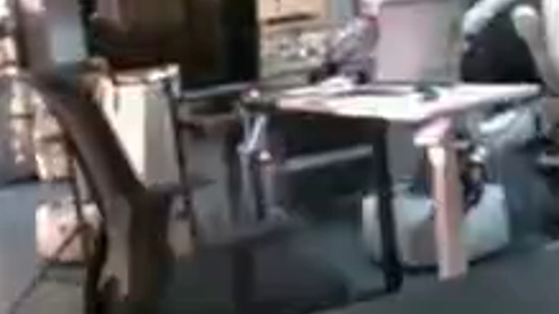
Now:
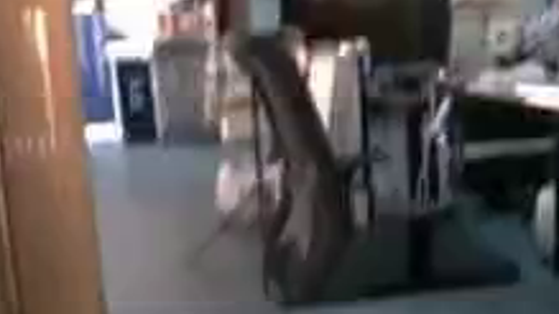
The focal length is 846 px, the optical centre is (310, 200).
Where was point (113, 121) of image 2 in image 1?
out of view
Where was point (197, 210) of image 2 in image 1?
[17, 256]
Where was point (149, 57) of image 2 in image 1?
out of view
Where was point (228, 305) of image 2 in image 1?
out of view
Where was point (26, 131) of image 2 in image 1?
out of view
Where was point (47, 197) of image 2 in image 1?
out of view
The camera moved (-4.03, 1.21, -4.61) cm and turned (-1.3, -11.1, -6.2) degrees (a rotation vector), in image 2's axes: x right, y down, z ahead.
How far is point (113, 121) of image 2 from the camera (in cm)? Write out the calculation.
In image 1: out of view, so can't triangulate
Estimated depth ≈ 660.6 cm
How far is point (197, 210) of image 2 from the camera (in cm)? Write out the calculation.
In image 1: (17, 256)
Lens distortion: small
Corrected for the turn = (17, 256) rotated by (1.3, 11.1, 6.2) degrees = (188, 213)
Parallax in x = 188 - 197 = -9 px, too small to triangulate
Estimated depth ≈ 456.0 cm
